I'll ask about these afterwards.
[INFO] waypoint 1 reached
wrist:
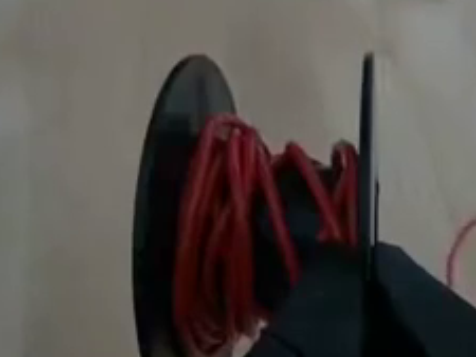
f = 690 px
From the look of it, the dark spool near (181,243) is 12cm from the camera.
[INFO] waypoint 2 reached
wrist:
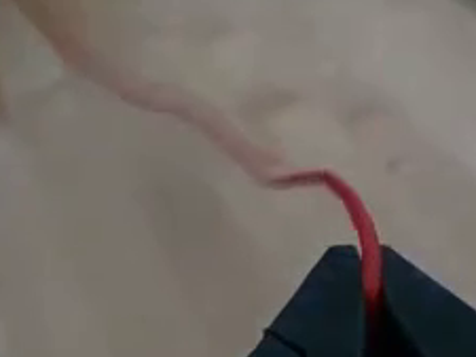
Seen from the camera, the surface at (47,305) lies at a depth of 36cm.
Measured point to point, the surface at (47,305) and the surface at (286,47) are 25cm apart.
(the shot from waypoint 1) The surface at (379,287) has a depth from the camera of 9cm.
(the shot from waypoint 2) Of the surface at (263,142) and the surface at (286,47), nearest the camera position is the surface at (263,142).
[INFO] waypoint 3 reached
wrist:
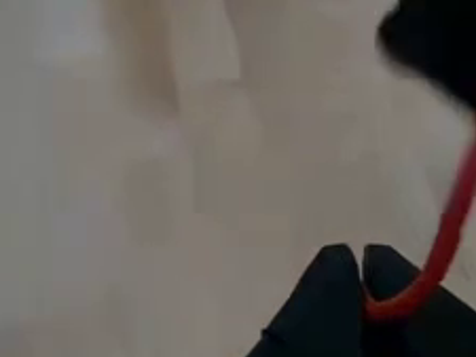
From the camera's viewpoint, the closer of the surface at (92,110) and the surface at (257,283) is the surface at (257,283).
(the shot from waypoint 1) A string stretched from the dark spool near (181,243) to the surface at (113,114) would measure 19cm.
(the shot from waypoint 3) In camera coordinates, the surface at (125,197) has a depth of 38cm.
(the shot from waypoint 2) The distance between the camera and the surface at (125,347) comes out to 34cm.
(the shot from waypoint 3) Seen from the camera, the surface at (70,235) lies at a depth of 37cm.
